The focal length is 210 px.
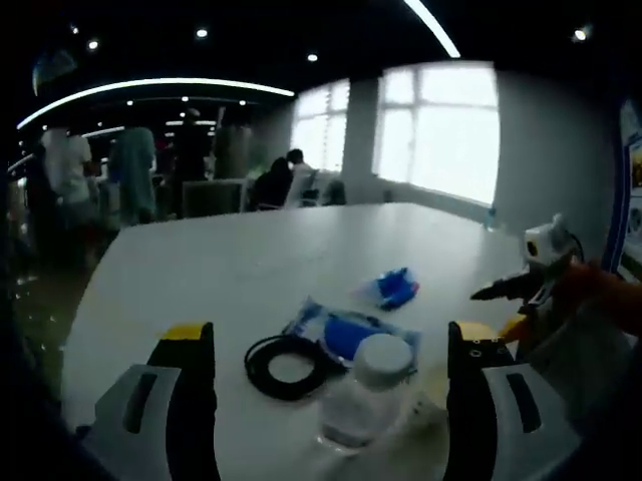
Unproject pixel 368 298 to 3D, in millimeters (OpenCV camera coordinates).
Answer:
(85, 135, 441)

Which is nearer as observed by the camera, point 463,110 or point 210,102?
point 463,110

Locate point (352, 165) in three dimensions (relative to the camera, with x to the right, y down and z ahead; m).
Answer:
(0.367, -1.094, 3.200)

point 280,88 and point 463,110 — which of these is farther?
point 280,88

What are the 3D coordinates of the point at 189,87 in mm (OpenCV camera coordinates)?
(-3178, -3358, 3135)

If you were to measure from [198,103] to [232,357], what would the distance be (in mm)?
5894

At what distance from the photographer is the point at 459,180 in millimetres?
2051

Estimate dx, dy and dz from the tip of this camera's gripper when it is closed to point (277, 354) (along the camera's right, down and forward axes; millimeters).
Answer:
(-73, 124, 147)

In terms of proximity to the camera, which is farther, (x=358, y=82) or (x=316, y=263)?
(x=358, y=82)

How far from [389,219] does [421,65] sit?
2.52m

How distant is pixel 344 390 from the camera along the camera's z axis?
0.731 feet

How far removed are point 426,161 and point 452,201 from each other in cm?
60.0

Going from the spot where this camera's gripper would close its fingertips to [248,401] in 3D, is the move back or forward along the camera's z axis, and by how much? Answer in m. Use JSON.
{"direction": "forward", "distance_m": 0.062}

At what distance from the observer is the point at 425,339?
319 mm

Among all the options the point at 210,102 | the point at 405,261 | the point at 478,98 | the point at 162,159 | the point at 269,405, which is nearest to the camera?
the point at 269,405

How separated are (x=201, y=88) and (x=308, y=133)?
2.94 metres

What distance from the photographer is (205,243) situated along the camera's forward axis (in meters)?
0.62

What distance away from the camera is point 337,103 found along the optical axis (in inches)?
128.19

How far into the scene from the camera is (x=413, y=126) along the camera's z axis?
92.62 inches

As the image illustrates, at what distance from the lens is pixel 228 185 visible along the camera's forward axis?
3.936ft

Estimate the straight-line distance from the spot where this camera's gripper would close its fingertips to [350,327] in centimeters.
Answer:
23.7

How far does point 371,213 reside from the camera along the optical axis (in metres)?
1.32

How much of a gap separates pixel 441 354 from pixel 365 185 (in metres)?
1.56

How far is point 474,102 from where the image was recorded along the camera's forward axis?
1.64m

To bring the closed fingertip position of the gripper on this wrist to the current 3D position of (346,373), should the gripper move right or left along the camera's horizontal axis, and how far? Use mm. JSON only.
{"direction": "right", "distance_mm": 27}

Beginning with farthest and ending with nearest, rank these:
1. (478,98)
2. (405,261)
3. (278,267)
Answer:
1. (478,98)
2. (405,261)
3. (278,267)

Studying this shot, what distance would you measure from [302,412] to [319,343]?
120 millimetres
